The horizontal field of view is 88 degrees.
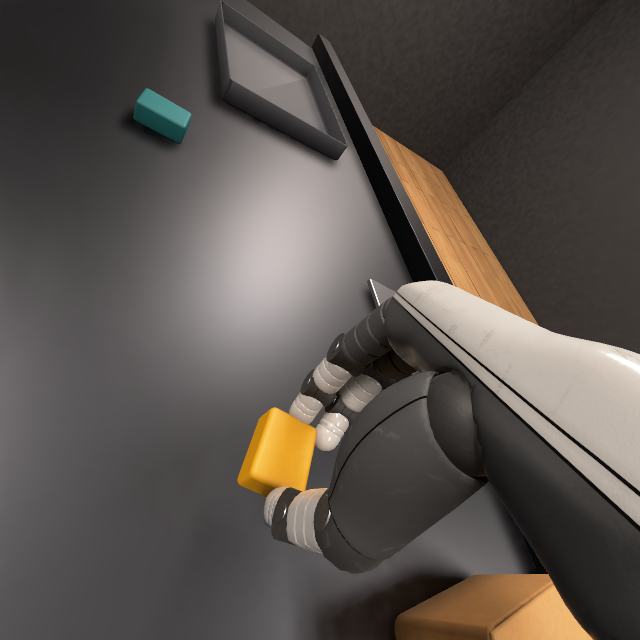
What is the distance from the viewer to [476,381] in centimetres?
9.1

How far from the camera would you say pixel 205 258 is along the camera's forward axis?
0.36m

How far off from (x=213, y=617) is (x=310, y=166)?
2.125 ft

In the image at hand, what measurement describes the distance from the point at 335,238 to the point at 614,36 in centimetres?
540.4

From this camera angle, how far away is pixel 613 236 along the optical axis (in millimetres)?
3389

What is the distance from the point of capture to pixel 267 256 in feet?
1.39

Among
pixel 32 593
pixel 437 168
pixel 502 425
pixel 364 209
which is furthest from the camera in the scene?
pixel 437 168

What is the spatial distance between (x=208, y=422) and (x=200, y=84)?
22.94 inches

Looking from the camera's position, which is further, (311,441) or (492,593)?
(492,593)

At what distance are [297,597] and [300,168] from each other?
0.61 meters

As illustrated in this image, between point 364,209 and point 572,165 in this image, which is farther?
point 572,165

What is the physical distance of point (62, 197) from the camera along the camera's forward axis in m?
0.31

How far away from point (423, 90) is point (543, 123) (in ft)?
5.13

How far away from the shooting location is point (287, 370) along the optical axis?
1.130 ft

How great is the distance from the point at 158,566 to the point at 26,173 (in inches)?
13.62

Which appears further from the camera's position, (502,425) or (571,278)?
(571,278)

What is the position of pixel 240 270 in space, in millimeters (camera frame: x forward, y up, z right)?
(383, 58, -93)

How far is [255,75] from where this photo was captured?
0.71 metres

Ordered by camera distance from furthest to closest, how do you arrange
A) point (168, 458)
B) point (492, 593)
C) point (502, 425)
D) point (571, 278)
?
1. point (571, 278)
2. point (492, 593)
3. point (168, 458)
4. point (502, 425)

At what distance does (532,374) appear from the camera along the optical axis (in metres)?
0.08

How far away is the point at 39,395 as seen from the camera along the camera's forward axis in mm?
219

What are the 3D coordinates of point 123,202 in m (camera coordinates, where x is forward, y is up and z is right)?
(0.342, 0.123, -0.205)

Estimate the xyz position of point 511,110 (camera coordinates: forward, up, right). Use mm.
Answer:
(4498, 2880, 2632)
